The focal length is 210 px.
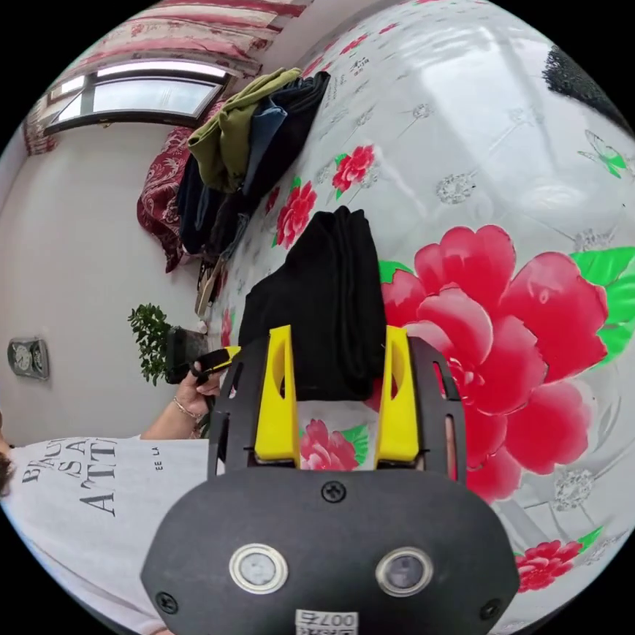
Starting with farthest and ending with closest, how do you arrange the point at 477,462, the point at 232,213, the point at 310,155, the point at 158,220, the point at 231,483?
the point at 158,220
the point at 232,213
the point at 310,155
the point at 477,462
the point at 231,483

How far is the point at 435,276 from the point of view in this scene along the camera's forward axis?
0.508 ft

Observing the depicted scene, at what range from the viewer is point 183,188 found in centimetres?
61.1

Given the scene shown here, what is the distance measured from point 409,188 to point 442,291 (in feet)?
0.40

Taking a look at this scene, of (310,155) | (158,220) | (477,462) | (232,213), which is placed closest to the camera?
(477,462)

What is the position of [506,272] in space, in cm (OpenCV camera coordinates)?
(13.3, -3.5, 10.6)

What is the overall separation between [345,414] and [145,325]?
1234 millimetres

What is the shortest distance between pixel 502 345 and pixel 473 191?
0.13m

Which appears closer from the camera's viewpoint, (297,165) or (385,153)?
(385,153)

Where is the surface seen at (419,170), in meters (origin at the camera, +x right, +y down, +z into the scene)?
(0.105, -0.159, 0.172)

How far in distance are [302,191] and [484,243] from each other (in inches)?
14.56

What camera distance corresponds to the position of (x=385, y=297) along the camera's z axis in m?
0.20

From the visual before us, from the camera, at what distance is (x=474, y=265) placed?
127mm

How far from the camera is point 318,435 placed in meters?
0.26

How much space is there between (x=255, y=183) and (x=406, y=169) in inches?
20.66

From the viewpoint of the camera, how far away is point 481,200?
12.1 centimetres

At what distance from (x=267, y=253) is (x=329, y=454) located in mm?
452

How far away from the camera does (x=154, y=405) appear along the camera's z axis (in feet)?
3.58

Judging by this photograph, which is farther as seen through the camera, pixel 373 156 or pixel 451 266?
pixel 373 156

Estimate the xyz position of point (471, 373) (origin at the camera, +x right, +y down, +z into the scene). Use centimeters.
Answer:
(11.2, 3.8, 12.0)

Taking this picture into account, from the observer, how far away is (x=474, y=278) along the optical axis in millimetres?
127

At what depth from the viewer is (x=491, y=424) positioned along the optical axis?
0.326ft

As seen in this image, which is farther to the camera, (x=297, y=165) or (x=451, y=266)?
(x=297, y=165)
